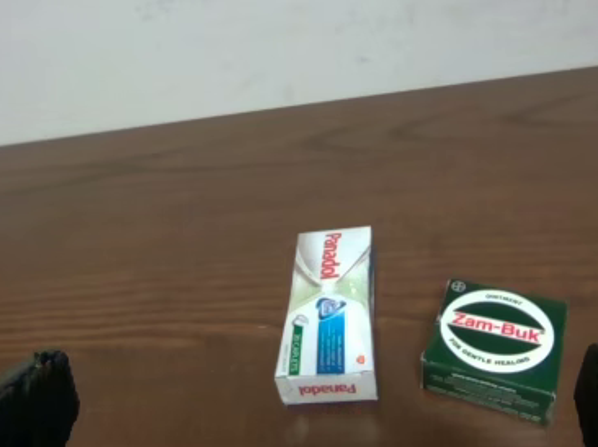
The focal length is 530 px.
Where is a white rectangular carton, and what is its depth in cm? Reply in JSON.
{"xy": [325, 364], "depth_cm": 26.8}
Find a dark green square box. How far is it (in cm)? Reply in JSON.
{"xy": [492, 356], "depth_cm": 25.9}
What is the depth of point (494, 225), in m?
0.381
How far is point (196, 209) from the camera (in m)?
0.459
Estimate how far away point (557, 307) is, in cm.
27.7
